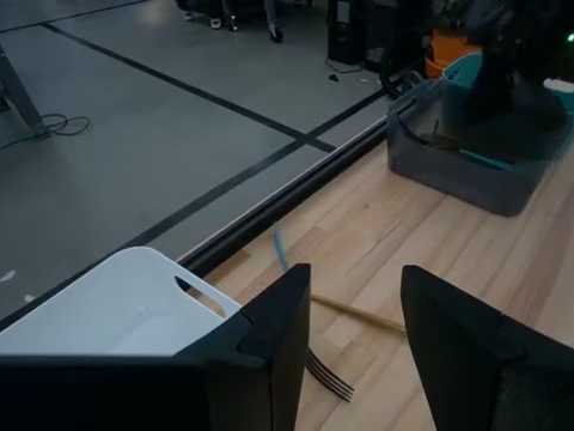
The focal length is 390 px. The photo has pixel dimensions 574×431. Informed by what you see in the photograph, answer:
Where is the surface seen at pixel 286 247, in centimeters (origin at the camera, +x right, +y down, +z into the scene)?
(0.1, 3.4, 41.6)

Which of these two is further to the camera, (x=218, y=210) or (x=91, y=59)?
(x=91, y=59)

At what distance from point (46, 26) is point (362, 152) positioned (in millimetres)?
4507

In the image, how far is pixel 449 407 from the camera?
2.88 inches

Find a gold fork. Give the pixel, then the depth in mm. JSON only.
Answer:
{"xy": [348, 314], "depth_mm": 346}

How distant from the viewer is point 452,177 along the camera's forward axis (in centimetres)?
44.3

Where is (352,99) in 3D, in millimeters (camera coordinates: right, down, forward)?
(429, -750, 2495)

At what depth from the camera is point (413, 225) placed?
0.426 meters

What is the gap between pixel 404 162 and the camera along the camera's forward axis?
481mm

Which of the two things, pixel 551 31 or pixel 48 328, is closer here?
pixel 48 328

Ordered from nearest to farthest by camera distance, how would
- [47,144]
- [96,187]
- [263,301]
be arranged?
[263,301]
[96,187]
[47,144]

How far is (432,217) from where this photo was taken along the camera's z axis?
433 millimetres

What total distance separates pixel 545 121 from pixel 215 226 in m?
1.436

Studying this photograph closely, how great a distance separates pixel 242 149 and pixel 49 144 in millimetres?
1082

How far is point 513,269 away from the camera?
36.7 cm

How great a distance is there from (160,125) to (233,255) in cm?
215.1

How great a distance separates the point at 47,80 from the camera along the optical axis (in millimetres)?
2951

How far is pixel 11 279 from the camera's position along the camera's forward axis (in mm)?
1535
